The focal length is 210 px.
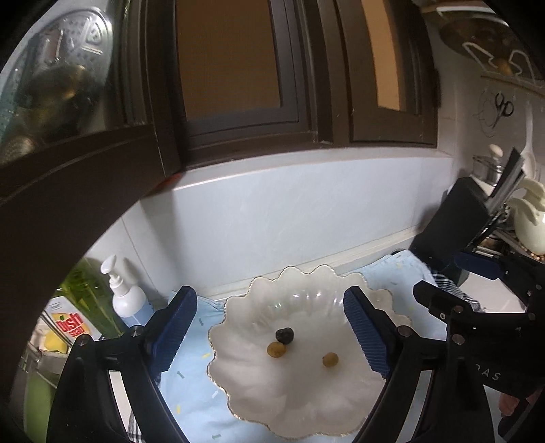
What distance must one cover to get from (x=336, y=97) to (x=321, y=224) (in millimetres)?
242

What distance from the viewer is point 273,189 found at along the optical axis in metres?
0.299

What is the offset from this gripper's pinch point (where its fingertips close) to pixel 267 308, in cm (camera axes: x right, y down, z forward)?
(-0.4, 9.5, 20.8)

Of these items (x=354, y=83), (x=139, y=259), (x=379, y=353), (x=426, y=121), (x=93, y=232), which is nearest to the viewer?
(x=379, y=353)

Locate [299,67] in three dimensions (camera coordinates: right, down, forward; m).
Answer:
(0.062, -0.343, 0.337)

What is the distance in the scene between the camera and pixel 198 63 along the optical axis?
0.955 feet

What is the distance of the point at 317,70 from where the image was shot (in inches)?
12.34

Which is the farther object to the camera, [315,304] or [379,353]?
[315,304]

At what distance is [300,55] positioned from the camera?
1.056 ft

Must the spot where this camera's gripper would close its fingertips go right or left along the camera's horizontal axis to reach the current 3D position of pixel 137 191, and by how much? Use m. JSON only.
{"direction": "left", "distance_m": 0.124}

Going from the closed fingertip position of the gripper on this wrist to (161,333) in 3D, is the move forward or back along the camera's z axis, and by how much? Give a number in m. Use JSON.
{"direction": "back", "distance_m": 0.059}

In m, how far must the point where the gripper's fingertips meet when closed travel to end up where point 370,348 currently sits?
0.074

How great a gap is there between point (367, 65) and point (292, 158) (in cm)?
27.5

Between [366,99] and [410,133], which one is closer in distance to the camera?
[366,99]

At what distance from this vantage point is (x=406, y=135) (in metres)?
0.396

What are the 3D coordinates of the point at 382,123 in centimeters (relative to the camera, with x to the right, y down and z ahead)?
(24.5, -23.4, 36.4)

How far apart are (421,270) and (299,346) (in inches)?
11.93

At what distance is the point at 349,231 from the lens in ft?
1.266

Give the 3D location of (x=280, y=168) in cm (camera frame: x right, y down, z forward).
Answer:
(1.5, -8.9, 28.7)

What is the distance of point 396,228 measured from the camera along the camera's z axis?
434 mm

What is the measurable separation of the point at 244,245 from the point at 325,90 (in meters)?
0.323

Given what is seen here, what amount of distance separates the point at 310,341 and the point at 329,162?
0.929 feet

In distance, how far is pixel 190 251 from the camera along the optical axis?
306 mm

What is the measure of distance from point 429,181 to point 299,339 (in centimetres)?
46.6

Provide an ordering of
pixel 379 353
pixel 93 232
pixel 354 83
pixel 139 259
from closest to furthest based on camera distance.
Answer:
pixel 379 353
pixel 93 232
pixel 139 259
pixel 354 83

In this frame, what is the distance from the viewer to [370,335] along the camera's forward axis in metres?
0.077

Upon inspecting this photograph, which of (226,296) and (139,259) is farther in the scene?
(226,296)
